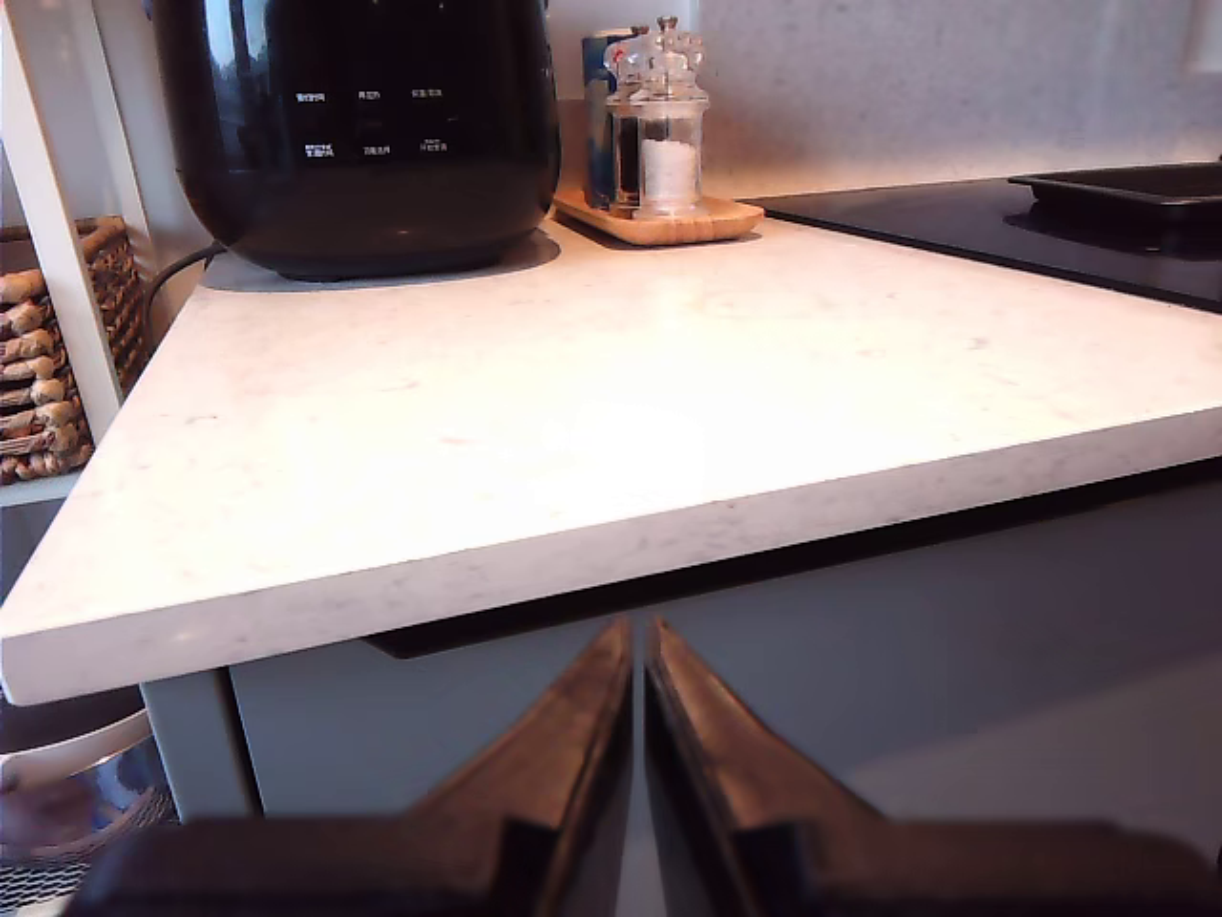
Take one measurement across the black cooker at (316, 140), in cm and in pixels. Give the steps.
Real span ≈ 23.2 cm
Edges: (172, 140), (560, 140)
Span in pixels = 560 - 172 = 388 px
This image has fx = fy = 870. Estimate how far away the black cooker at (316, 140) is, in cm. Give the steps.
Distance = focal length × real span / span in pixels = 870 × 23.2 / 388 = 52.0 cm
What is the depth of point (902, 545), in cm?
26.5
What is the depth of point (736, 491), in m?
0.238
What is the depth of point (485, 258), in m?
0.578
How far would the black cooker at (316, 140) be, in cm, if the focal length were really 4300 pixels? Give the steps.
Distance = focal length × real span / span in pixels = 4300 × 23.2 / 388 = 257.1 cm
